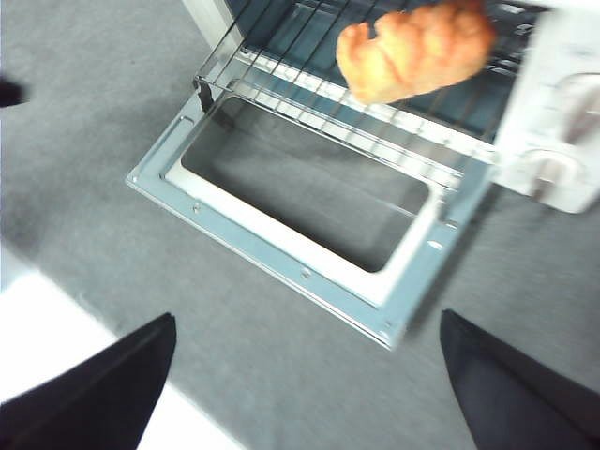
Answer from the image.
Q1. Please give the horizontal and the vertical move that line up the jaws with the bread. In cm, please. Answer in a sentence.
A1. The planar move that aligns the end effector with the bread is 8.3cm to the right and 7.9cm up.

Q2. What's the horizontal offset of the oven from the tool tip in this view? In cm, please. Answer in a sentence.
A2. To line the gripper up with the oven, it needs to move 3.8cm to the right.

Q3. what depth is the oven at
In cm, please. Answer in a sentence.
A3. The camera depth at the oven is 40.1cm.

